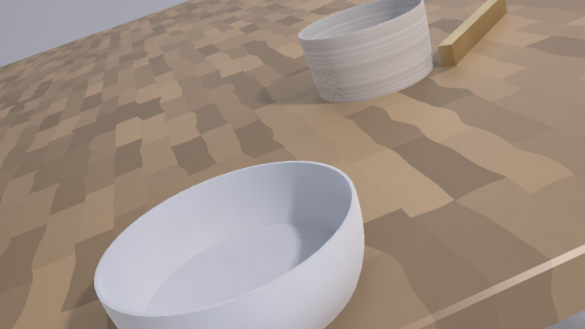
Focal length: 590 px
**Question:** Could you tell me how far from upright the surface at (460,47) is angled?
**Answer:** 0°.

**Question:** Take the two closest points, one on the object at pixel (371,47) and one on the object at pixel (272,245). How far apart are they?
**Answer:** 17 cm.

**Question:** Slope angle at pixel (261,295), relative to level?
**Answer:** 90°.

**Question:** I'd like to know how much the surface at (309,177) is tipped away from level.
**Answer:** 87°.

